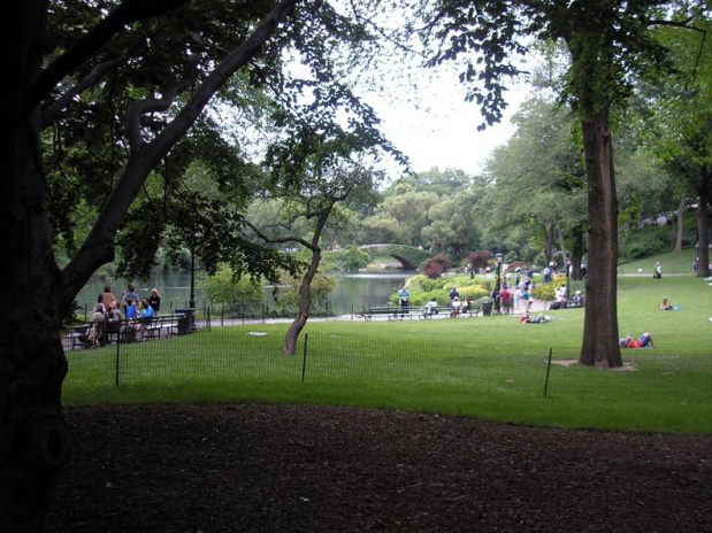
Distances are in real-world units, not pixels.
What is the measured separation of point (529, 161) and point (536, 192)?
7.36ft

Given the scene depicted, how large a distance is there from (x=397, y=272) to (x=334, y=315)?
4653 centimetres

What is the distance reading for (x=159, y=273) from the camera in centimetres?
6590

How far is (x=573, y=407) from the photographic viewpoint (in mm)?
9004

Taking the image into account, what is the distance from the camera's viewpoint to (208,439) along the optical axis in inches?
241

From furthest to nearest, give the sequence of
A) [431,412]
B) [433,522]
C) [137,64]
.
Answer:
[431,412], [137,64], [433,522]

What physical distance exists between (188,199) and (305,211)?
322 inches

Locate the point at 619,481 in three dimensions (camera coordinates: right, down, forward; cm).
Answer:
(245, 201, 548)

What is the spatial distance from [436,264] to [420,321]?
34062 millimetres

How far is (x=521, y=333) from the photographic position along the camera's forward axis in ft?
73.2

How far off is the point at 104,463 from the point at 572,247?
156 feet

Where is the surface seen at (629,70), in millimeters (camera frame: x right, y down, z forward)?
(5032, -3604, 10831)

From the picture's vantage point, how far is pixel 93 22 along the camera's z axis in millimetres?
7351

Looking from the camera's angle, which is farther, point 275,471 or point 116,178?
point 116,178

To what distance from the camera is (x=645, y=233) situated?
199 ft

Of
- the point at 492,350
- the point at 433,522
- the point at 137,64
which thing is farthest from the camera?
the point at 492,350

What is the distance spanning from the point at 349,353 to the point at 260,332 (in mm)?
6034

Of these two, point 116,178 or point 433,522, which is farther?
point 116,178

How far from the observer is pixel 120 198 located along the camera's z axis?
4236 mm

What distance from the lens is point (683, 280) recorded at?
39570 mm

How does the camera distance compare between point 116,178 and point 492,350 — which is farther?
point 492,350

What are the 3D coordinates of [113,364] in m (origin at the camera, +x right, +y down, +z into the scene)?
(-4.49, 1.82, 10.90)

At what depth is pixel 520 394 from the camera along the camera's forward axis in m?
9.87
